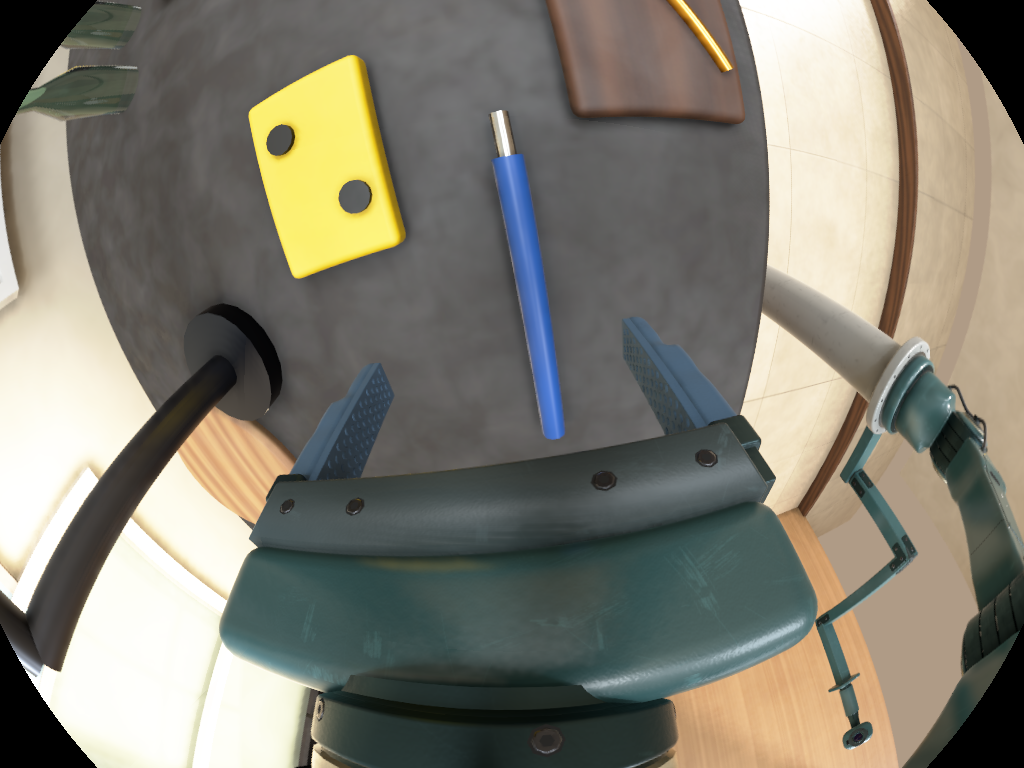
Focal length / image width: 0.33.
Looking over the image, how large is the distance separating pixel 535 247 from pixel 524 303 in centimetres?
3.9

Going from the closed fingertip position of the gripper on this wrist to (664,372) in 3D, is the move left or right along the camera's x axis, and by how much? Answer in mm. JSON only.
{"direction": "right", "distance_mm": 55}

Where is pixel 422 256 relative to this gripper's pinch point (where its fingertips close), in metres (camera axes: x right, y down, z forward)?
(-0.057, -0.077, 0.067)

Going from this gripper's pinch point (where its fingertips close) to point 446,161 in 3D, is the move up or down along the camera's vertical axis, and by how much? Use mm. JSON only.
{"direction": "up", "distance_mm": 131}

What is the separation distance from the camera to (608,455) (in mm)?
63

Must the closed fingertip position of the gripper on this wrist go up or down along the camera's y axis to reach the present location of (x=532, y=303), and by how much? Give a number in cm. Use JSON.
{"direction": "up", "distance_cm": 4.2}

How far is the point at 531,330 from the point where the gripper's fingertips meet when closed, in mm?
87

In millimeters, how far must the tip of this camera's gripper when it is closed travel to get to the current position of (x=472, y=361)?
118

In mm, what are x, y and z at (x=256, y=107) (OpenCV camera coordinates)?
(-172, -186, 127)

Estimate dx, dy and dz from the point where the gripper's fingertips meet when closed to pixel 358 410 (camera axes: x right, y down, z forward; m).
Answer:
(-0.056, 0.022, -0.027)

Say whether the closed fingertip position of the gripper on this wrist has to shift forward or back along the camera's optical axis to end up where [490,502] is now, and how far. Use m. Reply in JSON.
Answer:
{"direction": "back", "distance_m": 0.093}

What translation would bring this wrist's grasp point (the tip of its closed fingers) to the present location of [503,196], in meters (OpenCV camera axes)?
(0.000, -0.101, 0.032)

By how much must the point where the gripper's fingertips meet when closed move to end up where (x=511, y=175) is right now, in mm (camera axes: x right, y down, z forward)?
(5, -111, 22)

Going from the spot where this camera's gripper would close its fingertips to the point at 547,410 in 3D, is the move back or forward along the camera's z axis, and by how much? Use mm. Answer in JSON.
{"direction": "forward", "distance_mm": 118}

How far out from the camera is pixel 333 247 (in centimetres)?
19.1

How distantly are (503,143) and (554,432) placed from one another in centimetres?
22.1

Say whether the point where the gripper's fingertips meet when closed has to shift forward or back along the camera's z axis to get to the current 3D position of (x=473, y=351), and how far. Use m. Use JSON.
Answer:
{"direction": "forward", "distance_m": 0.110}

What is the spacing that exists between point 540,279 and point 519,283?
14mm

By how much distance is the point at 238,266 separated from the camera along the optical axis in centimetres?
21.0

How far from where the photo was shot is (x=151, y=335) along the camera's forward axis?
0.770 feet
